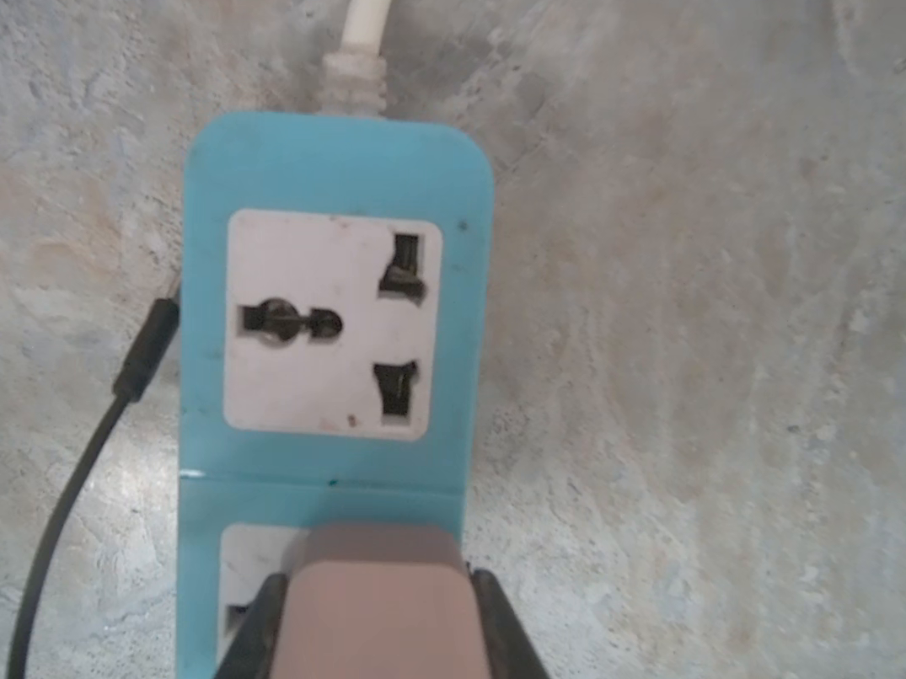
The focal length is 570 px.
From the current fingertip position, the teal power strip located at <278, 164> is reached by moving 1.5 centimetres left, 6.3 centimetres up and 2.0 centimetres forward.
